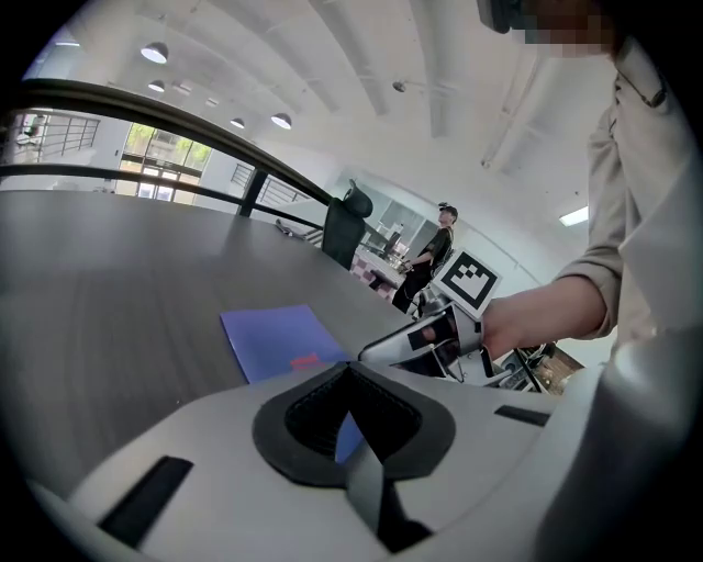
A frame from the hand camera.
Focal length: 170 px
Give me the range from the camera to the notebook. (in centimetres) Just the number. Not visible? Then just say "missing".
21
